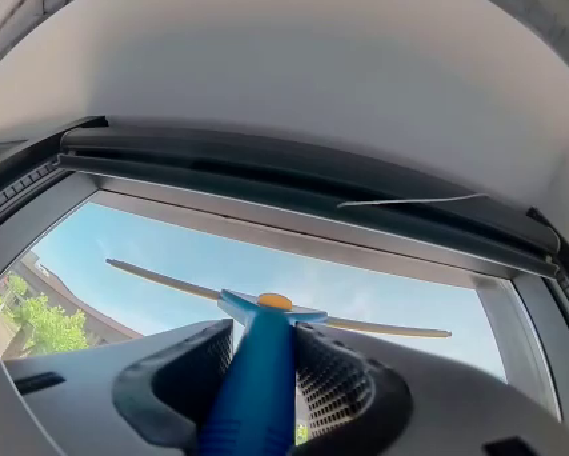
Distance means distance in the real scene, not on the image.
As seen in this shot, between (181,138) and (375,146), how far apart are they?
0.812 feet

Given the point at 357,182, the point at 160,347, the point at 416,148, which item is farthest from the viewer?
the point at 416,148

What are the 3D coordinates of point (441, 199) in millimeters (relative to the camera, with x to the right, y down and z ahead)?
(157, -27, 174)

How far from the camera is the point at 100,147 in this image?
0.18 metres

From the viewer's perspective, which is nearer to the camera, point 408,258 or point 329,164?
point 329,164

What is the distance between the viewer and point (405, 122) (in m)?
0.23

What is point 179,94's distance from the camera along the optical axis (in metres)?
0.24

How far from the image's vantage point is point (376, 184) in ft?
0.59

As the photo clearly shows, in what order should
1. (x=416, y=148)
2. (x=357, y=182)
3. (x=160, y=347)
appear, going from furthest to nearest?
1. (x=416, y=148)
2. (x=357, y=182)
3. (x=160, y=347)

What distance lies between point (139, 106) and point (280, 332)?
0.38m

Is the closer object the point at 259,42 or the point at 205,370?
the point at 205,370

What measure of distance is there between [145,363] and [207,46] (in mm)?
320

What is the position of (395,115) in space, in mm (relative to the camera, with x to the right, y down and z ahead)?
(146, -144, 225)

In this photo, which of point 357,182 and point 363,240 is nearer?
point 357,182

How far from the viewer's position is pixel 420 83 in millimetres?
194

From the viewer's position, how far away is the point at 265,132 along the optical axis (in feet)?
0.87

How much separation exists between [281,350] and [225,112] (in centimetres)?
28.8

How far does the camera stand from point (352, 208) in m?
0.17

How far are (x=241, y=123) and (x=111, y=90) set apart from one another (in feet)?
0.83

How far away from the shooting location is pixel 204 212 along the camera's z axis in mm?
263

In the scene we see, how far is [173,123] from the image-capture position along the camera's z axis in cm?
26.7

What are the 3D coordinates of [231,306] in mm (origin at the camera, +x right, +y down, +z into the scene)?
(-36, 54, 129)

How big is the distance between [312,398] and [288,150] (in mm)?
197
